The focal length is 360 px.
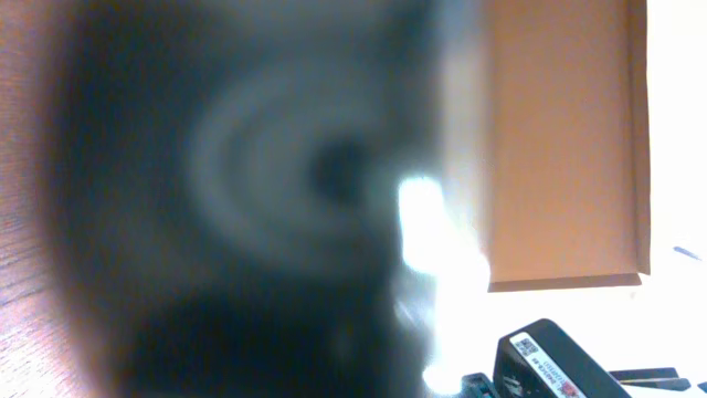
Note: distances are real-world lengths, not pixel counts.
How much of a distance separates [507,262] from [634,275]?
351 millimetres

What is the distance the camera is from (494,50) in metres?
0.851

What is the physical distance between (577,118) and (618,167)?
168 millimetres

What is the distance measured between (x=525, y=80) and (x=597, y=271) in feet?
1.815

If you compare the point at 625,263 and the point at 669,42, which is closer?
the point at 669,42

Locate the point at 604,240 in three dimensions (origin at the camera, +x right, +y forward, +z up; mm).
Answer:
(667, 948, -107)

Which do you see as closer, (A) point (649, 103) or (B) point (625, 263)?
(A) point (649, 103)

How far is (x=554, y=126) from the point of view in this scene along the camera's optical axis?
0.899 meters

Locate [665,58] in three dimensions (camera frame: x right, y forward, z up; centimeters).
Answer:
(74.4, 84.9, 34.0)

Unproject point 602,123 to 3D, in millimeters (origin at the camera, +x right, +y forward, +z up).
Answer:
(624, 894, 194)

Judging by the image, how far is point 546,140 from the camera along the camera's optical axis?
2.966ft

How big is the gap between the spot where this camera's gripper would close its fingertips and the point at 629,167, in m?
1.081

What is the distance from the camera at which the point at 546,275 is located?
0.974m

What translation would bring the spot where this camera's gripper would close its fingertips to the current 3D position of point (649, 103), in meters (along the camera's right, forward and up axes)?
(0.704, 0.752, 0.265)

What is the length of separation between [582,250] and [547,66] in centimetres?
49.0

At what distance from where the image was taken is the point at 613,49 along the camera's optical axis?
85.8cm

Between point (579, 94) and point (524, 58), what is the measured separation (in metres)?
0.170

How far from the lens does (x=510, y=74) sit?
868 mm

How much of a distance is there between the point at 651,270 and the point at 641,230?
0.107 metres

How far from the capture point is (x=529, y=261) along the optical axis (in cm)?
96.2

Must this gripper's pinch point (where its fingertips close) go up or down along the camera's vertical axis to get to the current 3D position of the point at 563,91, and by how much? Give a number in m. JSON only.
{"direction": "up", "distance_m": 0.304}

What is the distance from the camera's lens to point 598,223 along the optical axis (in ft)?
3.086

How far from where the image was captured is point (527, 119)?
892 mm
